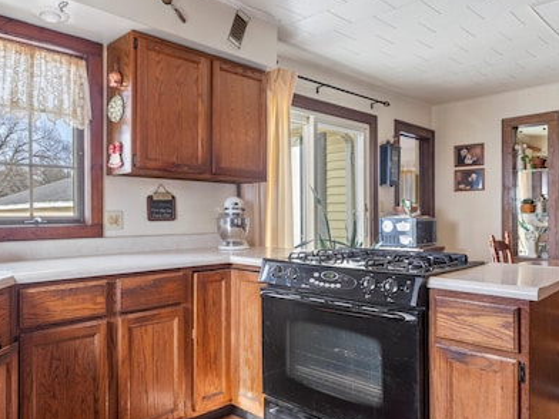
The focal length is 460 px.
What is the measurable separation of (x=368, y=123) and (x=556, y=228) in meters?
2.22

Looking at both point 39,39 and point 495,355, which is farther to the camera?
point 39,39

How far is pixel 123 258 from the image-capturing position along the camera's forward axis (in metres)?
2.29

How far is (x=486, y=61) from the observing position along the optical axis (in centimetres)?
433

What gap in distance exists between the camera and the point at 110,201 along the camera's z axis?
2.61 meters

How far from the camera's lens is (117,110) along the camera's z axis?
97.9 inches

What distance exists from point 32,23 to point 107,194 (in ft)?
3.12

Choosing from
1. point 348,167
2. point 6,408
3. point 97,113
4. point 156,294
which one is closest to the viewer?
point 6,408

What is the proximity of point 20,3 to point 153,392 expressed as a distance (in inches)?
75.6

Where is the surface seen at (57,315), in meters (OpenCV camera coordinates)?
(-0.90, 0.43, 1.76)

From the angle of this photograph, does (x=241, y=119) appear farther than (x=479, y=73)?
No

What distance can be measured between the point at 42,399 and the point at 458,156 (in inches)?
204

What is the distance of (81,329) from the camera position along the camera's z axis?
184 centimetres

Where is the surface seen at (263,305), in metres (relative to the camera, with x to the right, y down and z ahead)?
(-0.09, 0.47, 2.26)

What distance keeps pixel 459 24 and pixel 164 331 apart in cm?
288

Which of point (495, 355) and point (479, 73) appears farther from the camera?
point (479, 73)

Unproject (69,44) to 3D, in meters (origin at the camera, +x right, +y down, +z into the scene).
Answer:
(-1.14, -0.89, 2.44)

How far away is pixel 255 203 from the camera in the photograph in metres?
3.28

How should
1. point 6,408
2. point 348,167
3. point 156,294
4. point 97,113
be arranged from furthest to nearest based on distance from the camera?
point 348,167, point 97,113, point 156,294, point 6,408

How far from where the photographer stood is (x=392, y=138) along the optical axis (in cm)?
504

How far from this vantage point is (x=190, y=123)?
8.78 ft

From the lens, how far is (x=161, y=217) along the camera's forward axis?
2.86 m

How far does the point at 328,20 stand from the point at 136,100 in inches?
59.2
